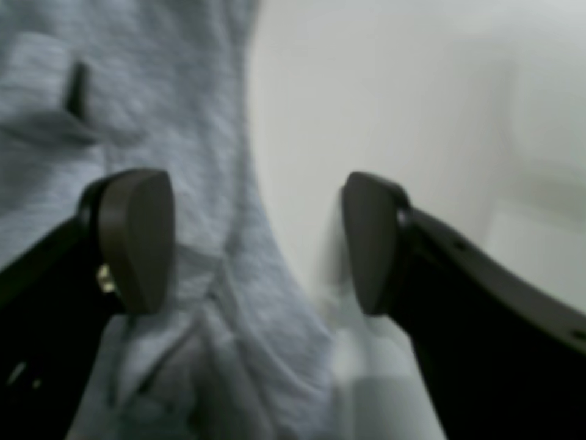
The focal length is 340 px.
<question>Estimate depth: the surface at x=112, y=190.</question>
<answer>roughly 75 mm</answer>
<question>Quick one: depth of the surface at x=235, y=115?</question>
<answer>roughly 119 mm</answer>
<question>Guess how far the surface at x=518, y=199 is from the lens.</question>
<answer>roughly 109 mm</answer>
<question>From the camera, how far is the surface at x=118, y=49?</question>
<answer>roughly 120 mm</answer>
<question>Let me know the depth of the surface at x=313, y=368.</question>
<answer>roughly 113 mm</answer>
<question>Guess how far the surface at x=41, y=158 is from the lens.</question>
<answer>roughly 108 mm</answer>
